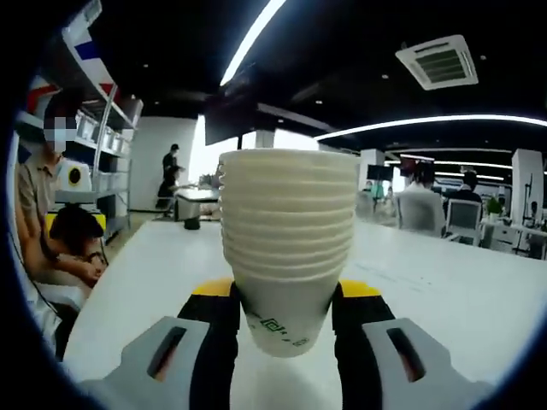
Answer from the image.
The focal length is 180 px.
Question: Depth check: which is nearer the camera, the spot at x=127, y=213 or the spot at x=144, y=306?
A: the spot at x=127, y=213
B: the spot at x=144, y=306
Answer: B

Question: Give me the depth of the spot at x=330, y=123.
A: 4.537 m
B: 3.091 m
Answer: A

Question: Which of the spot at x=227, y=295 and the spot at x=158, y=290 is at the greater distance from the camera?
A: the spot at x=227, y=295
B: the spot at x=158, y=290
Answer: B

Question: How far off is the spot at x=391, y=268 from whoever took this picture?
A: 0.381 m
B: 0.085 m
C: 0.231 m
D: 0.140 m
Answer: A

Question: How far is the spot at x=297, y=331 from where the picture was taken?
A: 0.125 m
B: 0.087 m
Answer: B

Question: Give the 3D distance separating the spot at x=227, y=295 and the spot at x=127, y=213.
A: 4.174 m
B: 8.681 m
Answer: A

